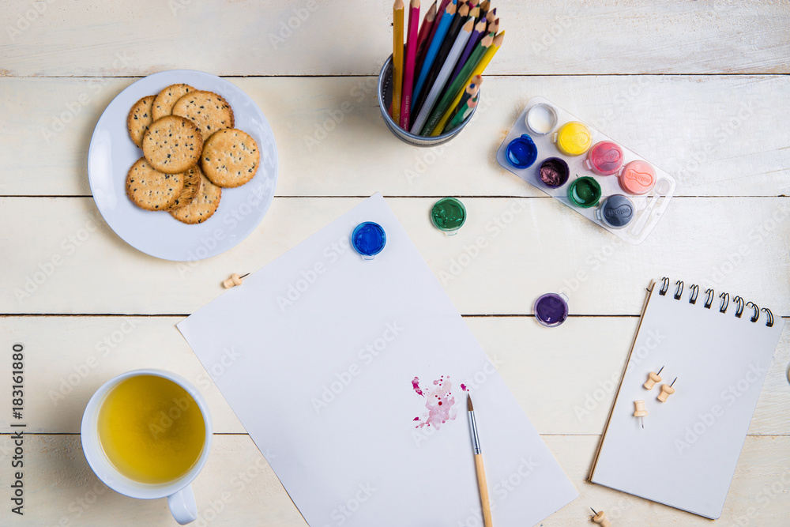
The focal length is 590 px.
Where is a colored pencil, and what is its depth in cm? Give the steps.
Location: (442, 76)
Edges: (413, 133), (472, 18)
Size in pixels = √((472 − 413)² + (133 − 18)²) = 129 px
Real size ≈ 9.4 cm
Distance from the camera = focal length × real size ÷ size in pixels = 590 × 9.4 ÷ 129 = 43.0 cm
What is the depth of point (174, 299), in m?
0.53
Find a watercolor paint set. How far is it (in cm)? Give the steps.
Location: (586, 171)
Edges: (513, 126), (662, 215)
Size in pixels = √((662 − 513)² + (215 − 126)²) = 174 px
Real size ≈ 15.7 cm
Distance from the camera = focal length × real size ÷ size in pixels = 590 × 15.7 ÷ 174 = 53.2 cm
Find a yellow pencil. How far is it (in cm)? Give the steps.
Location: (468, 80)
Edges: (432, 135), (504, 31)
Size in pixels = √((504 − 432)² + (135 − 31)²) = 126 px
Real size ≈ 8.8 cm
Distance from the camera = focal length × real size ÷ size in pixels = 590 × 8.8 ÷ 126 = 41.2 cm
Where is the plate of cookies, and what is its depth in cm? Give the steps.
Location: (182, 164)
Edges: (151, 76), (214, 254)
Size in pixels = √((214 − 151)² + (254 − 76)²) = 189 px
Real size ≈ 16.0 cm
Distance from the camera = focal length × real size ÷ size in pixels = 590 × 16.0 ÷ 189 = 49.9 cm
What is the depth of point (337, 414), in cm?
52.3
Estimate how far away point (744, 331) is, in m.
0.54
